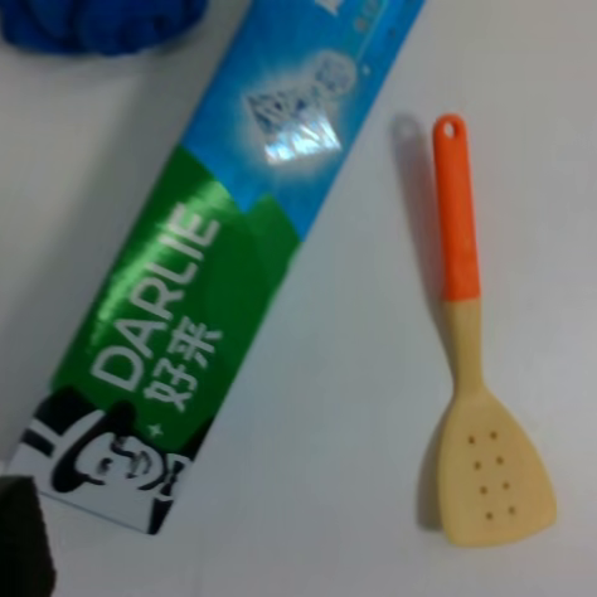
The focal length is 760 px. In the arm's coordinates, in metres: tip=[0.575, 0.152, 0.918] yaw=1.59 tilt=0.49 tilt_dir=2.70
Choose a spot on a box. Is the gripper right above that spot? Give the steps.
Box: at (214, 239)
Where the gripper would land: (223, 396)
Error right in the picture ≈ -0.008 m
Error up in the picture ≈ 0.057 m
Picture right, in the arm's axes = (cos(yaw), sin(yaw)) = (cos(1.59), sin(1.59)) = (-0.019, 1.000)
Picture up, in the arm's axes = (-sin(yaw), cos(yaw)) = (-1.000, -0.019)
Move = error right · picture right + error up · picture up = -0.008 · (-0.019, 1.000) + 0.057 · (-1.000, -0.019) = (-0.057, -0.009) m
New position = tip + move = (0.575, 0.152) + (-0.057, -0.009) = (0.518, 0.143) m
Distance to move = √((-0.057)² + (-0.009)²) = 0.058 m
Lined up (within 0.02 m)? 0.058 ≥ 0.02, so no
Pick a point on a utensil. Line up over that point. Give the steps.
Utensil: at (467, 352)
Where the gripper would land: (223, 396)
Error right in the picture ≈ 0.097 m
Error up in the picture ≈ 0.016 m
Picture right, in the arm's axes = (cos(yaw), sin(yaw)) = (cos(1.59), sin(1.59)) = (-0.019, 1.000)
Picture up, in the arm's axes = (-sin(yaw), cos(yaw)) = (-1.000, -0.019)
Move = error right · picture right + error up · picture up = 0.097 · (-0.019, 1.000) + 0.016 · (-1.000, -0.019) = (-0.018, 0.097) m
New position = tip + move = (0.575, 0.152) + (-0.018, 0.097) = (0.557, 0.249) m
Distance to move = √((-0.018)² + 0.097²) = 0.099 m
Already lined up (within 0.02 m)? 0.099 ≥ 0.02, so no
